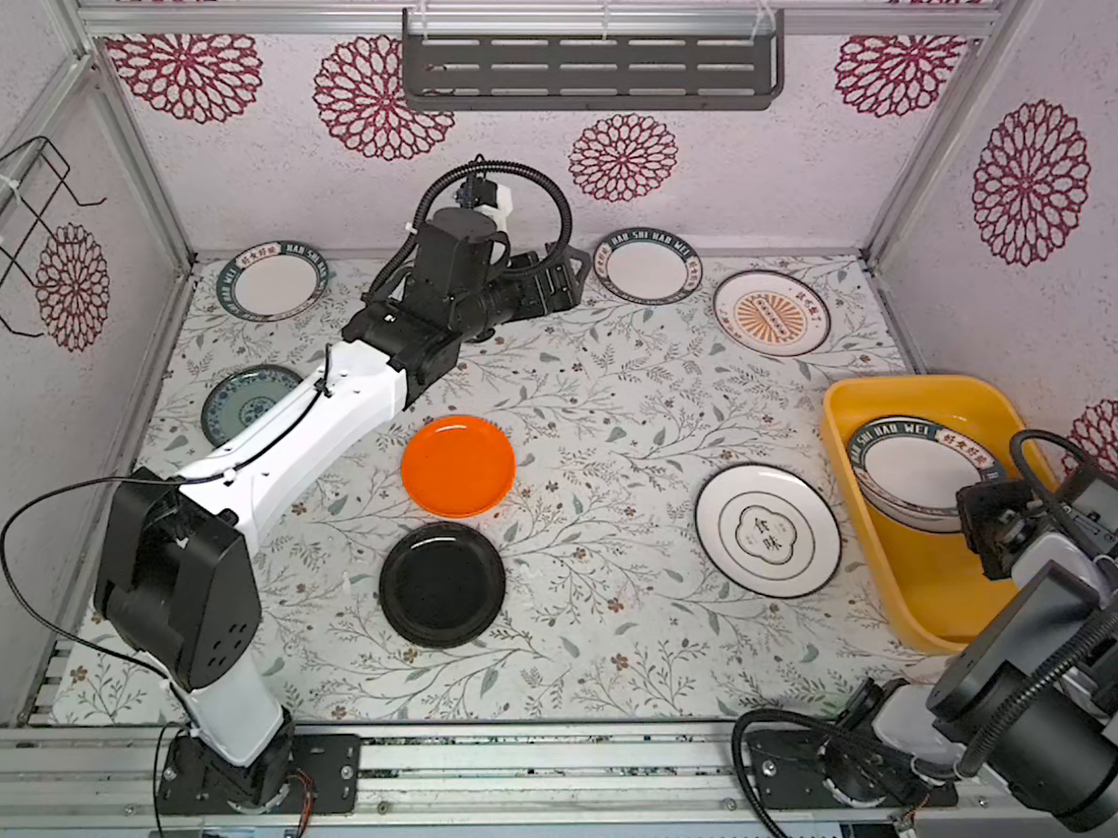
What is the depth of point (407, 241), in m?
0.625
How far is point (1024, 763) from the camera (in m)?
0.438
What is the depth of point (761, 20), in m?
0.942
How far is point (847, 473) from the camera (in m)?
0.909
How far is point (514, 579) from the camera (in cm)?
89.0
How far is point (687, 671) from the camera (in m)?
0.823
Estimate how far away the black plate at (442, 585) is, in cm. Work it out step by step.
Opposite edges: (379, 585), (505, 585)
True size ≈ 15.1 cm
Size in the image = 505 - 379 = 126 px
Focal length ≈ 730 px
Distance from the camera = focal length × true size / size in the image = 730 × 15.1 / 126 = 87.5 cm
